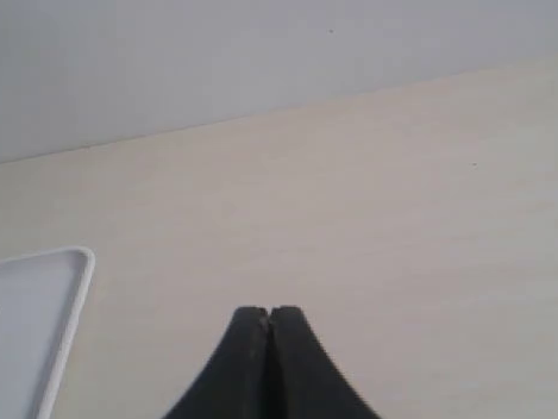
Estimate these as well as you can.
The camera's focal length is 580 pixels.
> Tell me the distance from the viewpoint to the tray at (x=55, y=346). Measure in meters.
0.408 m.
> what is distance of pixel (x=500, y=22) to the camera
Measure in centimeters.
63.7 cm.
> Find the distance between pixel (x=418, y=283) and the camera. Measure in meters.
0.408 m.
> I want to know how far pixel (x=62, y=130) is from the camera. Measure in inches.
26.4 in.
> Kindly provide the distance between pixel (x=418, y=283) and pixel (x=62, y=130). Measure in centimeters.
45.6 cm.
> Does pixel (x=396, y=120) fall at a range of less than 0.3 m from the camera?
No.
